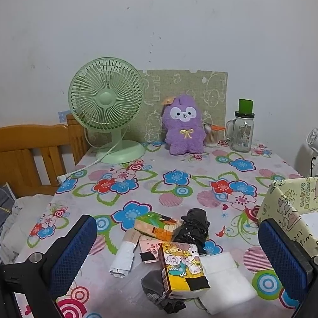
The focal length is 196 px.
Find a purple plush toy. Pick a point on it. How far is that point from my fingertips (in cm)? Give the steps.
Where the fingertips would meet: pixel (176, 211), depth ≈ 13.1 cm
Purple plush toy: pixel (184, 126), depth ≈ 64.6 cm
Ahead = object depth - fingertip depth = 64.6 - 13.1 = 51.5 cm
Right of the fingertips ≈ 2.6 cm
Down from the fingertips ≈ -15.0 cm
Straight-line distance = √(ahead² + right² + down²) = √(51.5² + 2.6² + (-15.0)²) = 53.7 cm
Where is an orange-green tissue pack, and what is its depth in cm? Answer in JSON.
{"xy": [157, 224], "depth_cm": 30.8}
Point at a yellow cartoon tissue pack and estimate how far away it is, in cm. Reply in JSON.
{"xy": [182, 269], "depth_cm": 20.5}
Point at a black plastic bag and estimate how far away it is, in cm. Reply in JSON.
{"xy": [194, 226], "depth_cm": 30.8}
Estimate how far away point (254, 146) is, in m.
0.738
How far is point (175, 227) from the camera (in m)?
0.308
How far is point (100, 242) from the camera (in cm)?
30.9
